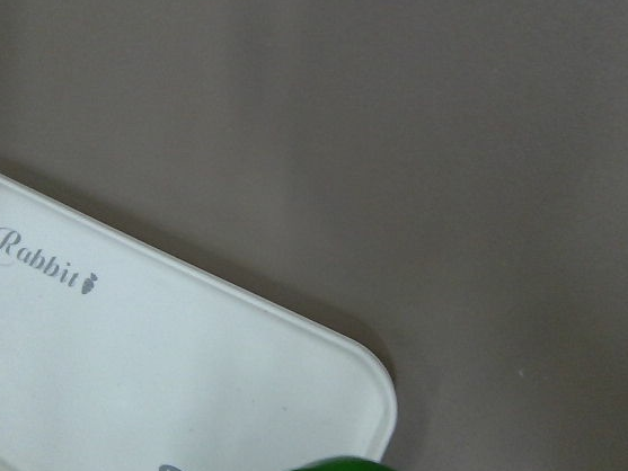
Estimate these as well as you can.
Operator: Which one is farther, camera-wise: the spot at 546,305 or the spot at 19,370?
Robot: The spot at 19,370
Operator: Distance of the spot at 213,7 from camera < 20 in?
Robot: Yep
Operator: Looking at this photo, what's the depth of the spot at 330,46? Answer in inches.
Robot: 9.6 in
Operator: Where along the depth axis is the spot at 491,219, counting from the camera? Answer in inches.
Robot: 9.2 in
Operator: How far back from the lens is the spot at 534,406? Answer in inches.
Robot: 9.6 in
Operator: Does the spot at 376,160 fall at a range of less than 20 in from the camera?
Robot: Yep
